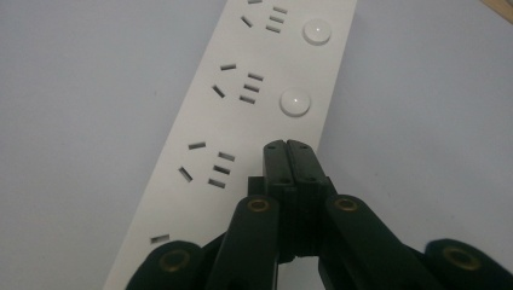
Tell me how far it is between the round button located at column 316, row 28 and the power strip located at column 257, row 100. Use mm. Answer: 54mm
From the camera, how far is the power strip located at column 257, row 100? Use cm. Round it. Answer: 13cm
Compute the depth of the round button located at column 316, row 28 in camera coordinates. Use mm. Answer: 142mm
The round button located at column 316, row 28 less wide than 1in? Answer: yes
